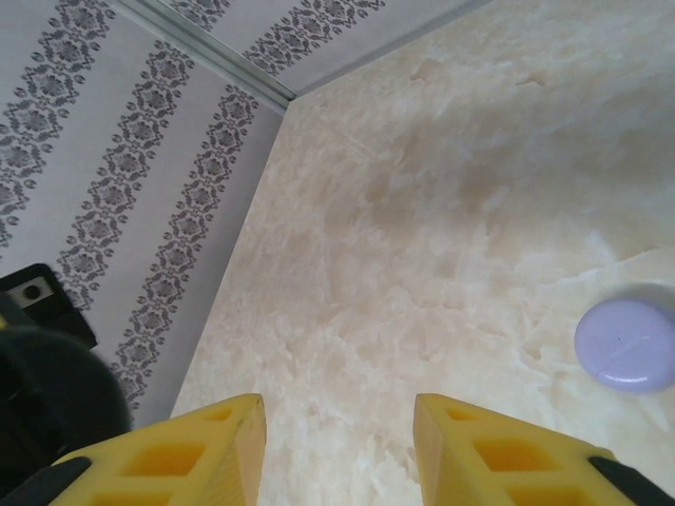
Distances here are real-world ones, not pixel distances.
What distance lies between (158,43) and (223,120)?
15.9 cm

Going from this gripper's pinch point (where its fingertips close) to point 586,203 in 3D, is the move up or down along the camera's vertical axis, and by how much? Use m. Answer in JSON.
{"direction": "up", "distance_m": 0.070}

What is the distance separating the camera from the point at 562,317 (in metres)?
0.25

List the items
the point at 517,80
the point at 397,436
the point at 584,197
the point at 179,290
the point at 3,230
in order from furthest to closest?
the point at 179,290 → the point at 3,230 → the point at 517,80 → the point at 397,436 → the point at 584,197

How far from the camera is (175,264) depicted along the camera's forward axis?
29.36 inches

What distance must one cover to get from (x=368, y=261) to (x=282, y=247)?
0.651 feet

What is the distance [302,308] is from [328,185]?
0.545 ft

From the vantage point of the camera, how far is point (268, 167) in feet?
2.42

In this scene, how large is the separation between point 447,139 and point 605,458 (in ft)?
1.19

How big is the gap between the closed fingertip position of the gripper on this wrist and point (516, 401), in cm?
20.4

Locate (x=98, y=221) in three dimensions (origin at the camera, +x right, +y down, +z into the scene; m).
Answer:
(-0.391, -0.058, 0.673)

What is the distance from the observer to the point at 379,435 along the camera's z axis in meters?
0.33

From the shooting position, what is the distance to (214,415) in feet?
0.26

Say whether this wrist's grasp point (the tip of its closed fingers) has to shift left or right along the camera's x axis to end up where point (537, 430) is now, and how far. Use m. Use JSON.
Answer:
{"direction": "right", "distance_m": 0.034}

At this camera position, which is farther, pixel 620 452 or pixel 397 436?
pixel 397 436

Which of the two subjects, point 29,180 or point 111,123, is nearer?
point 29,180

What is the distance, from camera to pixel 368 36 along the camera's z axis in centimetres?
58.2

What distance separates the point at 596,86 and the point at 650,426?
0.731 feet

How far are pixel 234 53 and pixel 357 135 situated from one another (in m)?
0.37

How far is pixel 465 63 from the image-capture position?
0.41m

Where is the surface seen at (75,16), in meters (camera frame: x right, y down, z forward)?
(-0.404, -0.372, 0.632)

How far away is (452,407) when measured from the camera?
0.269ft

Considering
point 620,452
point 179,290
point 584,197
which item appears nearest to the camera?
point 620,452

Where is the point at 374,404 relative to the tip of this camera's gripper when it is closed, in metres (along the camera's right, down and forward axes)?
(0.030, 0.088, 0.253)

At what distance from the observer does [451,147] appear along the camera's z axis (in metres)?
0.38

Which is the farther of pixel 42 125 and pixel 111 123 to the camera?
pixel 111 123

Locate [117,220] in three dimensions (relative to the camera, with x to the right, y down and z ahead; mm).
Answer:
(-368, -61, 689)
